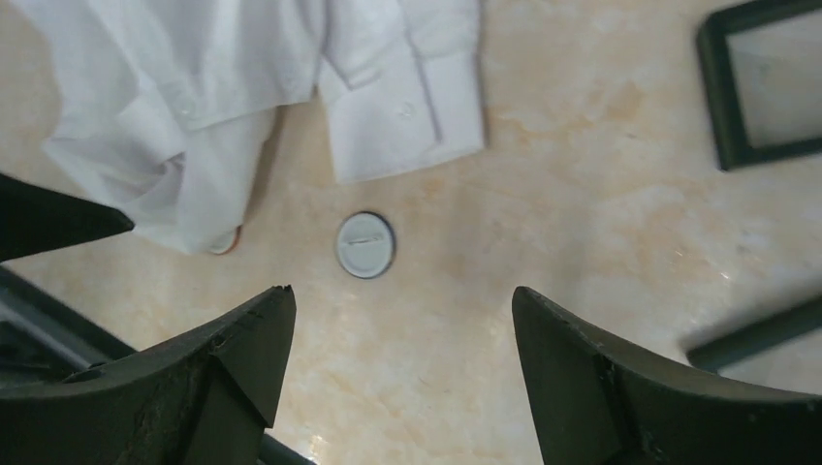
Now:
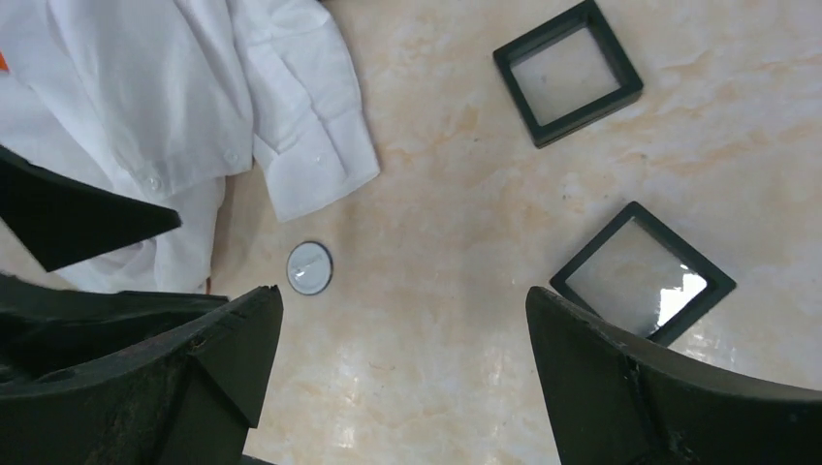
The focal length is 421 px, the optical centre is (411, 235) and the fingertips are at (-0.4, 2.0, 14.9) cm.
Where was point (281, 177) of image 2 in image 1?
[348, 123]
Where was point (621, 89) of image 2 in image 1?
out of view
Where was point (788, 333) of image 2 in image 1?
out of view
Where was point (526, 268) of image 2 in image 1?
[657, 327]
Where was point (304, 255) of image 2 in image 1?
[361, 227]
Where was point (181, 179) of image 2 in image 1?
[222, 105]
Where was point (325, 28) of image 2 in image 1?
out of view
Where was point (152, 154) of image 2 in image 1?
[189, 65]
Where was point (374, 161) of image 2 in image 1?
[478, 131]
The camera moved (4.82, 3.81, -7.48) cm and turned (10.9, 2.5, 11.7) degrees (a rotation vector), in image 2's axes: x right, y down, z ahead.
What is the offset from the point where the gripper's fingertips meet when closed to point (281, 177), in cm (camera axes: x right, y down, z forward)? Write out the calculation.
In image 1: (348, 123)
Lens distortion: small
Without the rotation = (348, 123) rotated by (-10.9, -2.5, -11.7) degrees = (318, 221)
Disparity in y = 221 - 177 = 44 px
Pixels from centre = 221 - 235 = -14 px
Depth = (focal length * move down - pixels from centre * move ahead) / disparity = (421 * 3.81 - (-14) * (-7.48)) / 44 = (1604.01 - 104.72) / 44 = 1499.29 / 44 = 34.1 cm
Right of the camera = (x - centre x) * depth / focal length = (281 - 411) * 34.1 / 421 = -10.5 cm
Down from the camera = (y - centre y) * depth / focal length = (177 - 235) * 34.1 / 421 = -4.7 cm
From the fingertips = (right, down, depth) - fingertips = (-10.5, -4.7, 34.1) - (-0.4, 2.0, 14.9) = (-10.1, -6.7, 19.2) cm
Between the fingers? no
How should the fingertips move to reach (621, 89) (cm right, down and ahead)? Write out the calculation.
In image 1: out of view, so can't triangulate
Depth by eye ≈ 24.9 cm
Right of the camera ≈ 12.6 cm
Down from the camera ≈ -8.7 cm
From the fingertips = (right, down, depth) - fingertips = (12.6, -8.7, 24.9) - (-0.4, 2.0, 14.9) = (13.0, -10.7, 10.0) cm
Between the fingers? no
